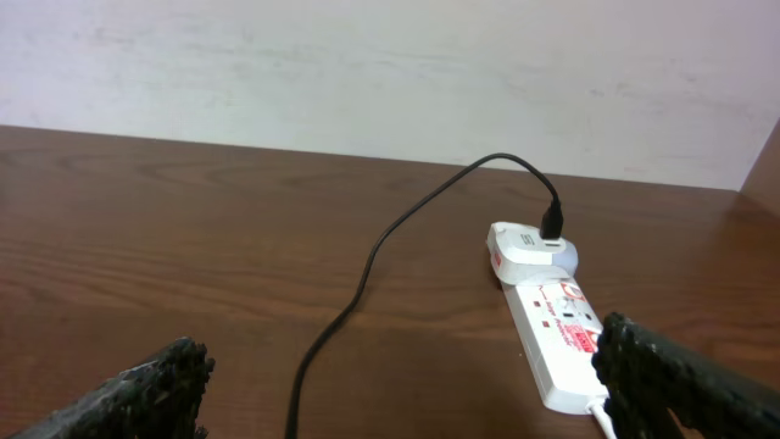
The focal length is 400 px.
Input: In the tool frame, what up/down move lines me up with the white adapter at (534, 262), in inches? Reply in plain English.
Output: Shift 4.0 in down.
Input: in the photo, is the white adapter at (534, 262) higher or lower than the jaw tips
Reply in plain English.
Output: In the photo, the white adapter at (534, 262) appears higher than the jaw tips.
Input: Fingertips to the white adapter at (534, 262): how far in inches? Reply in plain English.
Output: 10.6 in in a straight line.
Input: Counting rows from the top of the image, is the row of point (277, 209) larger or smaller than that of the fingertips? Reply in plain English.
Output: The row number is smaller for point (277, 209).
